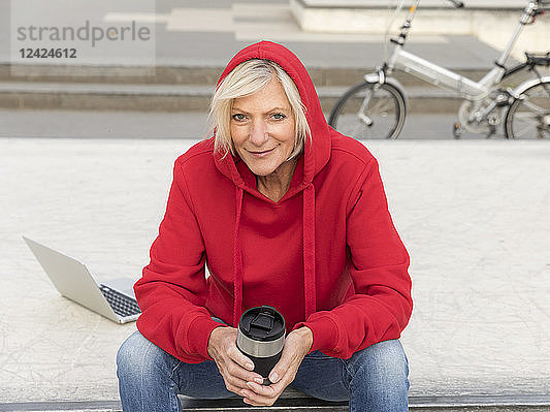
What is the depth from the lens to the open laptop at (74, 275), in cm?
356.0
